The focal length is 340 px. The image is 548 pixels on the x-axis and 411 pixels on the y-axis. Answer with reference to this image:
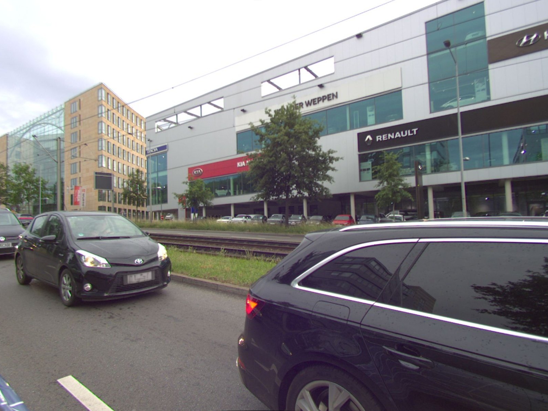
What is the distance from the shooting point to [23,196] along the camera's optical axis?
215 feet

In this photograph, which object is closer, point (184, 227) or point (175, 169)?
point (184, 227)

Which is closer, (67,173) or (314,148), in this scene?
(314,148)

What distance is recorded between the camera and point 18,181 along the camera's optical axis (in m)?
63.5

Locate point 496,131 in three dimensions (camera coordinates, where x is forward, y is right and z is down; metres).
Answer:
(29.64, 18.71, -6.05)

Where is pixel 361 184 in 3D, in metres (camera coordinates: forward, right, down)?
(36.57, 9.18, -2.18)

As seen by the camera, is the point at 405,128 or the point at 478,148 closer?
the point at 478,148

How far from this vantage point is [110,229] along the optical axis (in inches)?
284

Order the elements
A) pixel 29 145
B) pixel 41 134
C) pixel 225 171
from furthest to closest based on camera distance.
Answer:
pixel 225 171
pixel 29 145
pixel 41 134

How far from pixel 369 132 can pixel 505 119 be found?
1148 cm

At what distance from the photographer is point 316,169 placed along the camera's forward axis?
28.5 metres

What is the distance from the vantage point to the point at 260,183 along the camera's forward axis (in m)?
28.0

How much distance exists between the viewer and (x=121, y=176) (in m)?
78.1

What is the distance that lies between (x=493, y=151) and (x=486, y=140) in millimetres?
1091

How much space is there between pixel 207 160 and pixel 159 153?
478 inches

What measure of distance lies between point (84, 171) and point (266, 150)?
2335 inches

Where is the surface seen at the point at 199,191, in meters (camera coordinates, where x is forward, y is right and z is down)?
(38.11, -8.40, -1.49)

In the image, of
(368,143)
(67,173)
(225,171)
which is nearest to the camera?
(368,143)

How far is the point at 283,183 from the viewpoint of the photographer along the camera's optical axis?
30121mm

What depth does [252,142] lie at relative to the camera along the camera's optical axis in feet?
99.2

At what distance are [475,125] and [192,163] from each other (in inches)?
1490

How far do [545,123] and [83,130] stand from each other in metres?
79.1

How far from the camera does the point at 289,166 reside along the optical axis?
27984 mm
